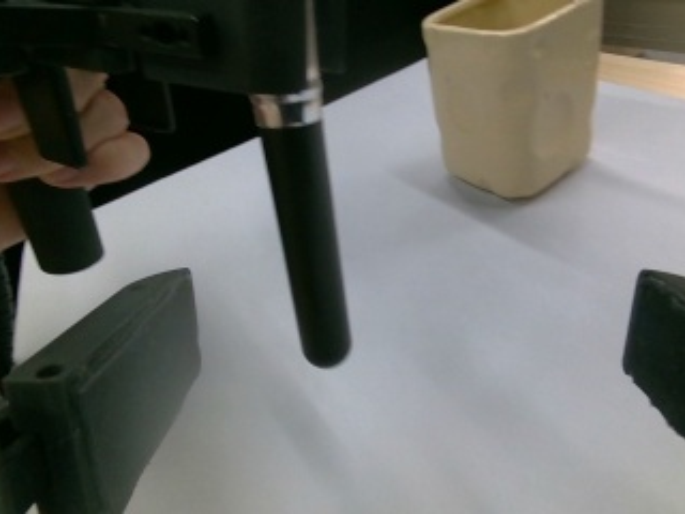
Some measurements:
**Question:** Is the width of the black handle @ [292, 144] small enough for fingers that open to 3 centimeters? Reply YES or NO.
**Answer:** YES

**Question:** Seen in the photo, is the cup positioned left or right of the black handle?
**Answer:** right

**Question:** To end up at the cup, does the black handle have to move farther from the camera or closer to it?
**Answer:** farther

